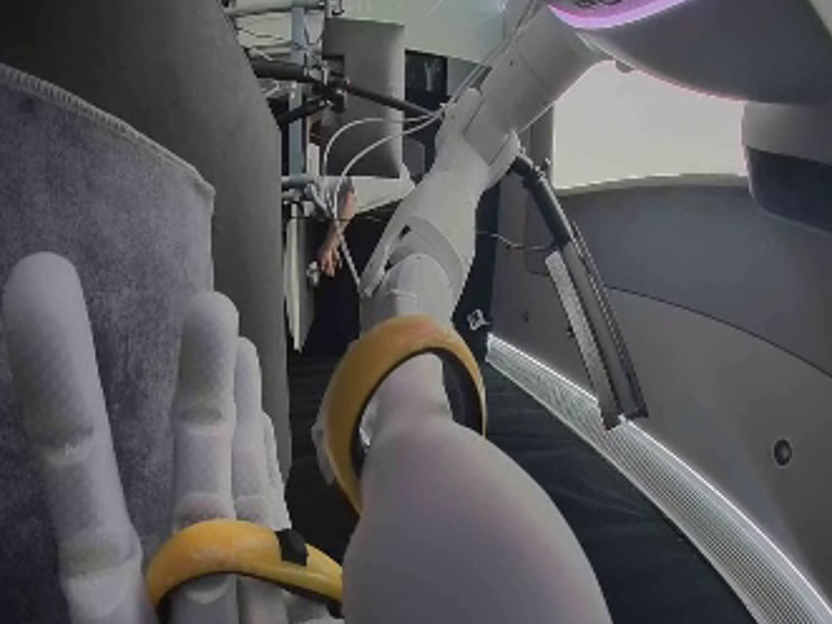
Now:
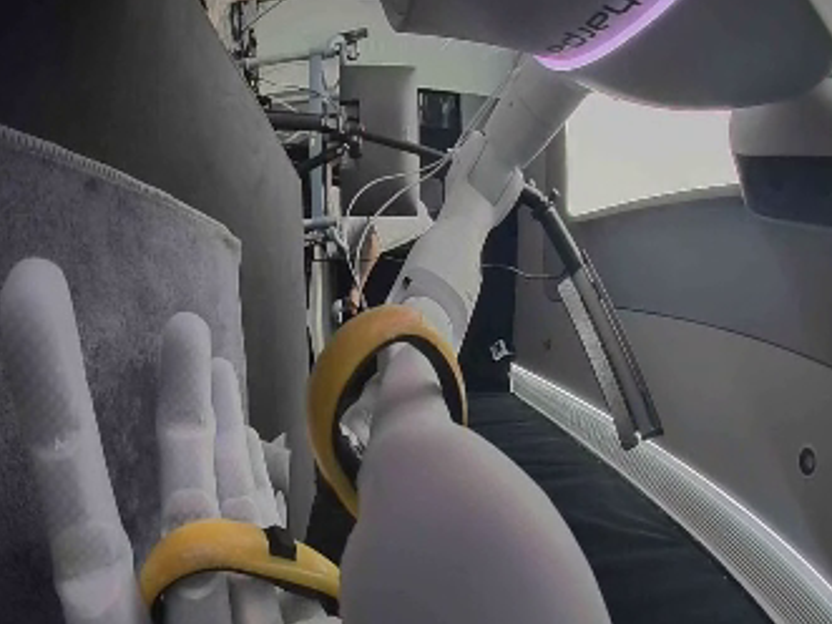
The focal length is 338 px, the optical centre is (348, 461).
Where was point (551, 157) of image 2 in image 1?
[538, 127]
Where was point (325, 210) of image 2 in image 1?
[303, 167]
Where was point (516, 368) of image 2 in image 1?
[492, 338]
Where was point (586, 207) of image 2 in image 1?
[572, 182]
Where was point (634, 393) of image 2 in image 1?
[619, 374]
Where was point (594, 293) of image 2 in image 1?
[583, 268]
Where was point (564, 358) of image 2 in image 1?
[543, 332]
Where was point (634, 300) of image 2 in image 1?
[617, 279]
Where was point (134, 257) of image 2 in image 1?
[81, 198]
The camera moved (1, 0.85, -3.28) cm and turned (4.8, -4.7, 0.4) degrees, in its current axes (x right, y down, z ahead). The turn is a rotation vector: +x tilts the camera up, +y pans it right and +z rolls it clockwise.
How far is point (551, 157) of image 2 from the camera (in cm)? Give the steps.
Same point in image 1: (538, 127)
Lens distortion: too large to triangulate
Estimated depth ≈ 168.2 cm
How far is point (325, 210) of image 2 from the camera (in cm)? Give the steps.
Same point in image 1: (303, 167)
Lens distortion: too large to triangulate
Estimated depth ≈ 121.0 cm
